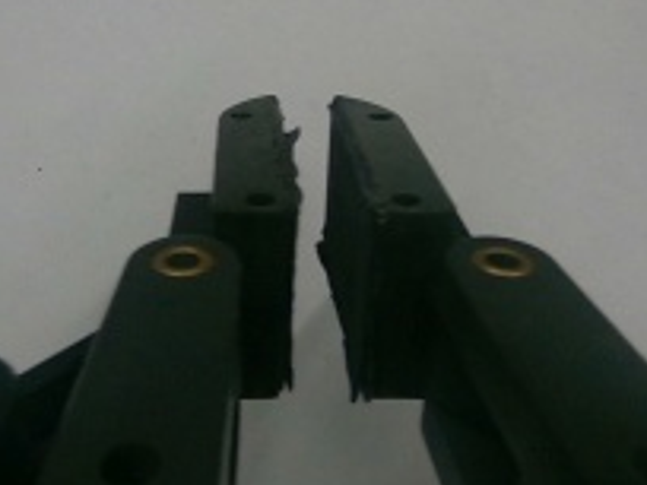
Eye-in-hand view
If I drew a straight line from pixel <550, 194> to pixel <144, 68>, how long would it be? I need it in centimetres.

About 9.0 centimetres, straight-line.

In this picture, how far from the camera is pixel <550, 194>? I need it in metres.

It's 0.139 metres away.

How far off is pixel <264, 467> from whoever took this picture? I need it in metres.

0.113 metres or so.

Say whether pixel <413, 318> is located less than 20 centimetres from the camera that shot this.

Yes.

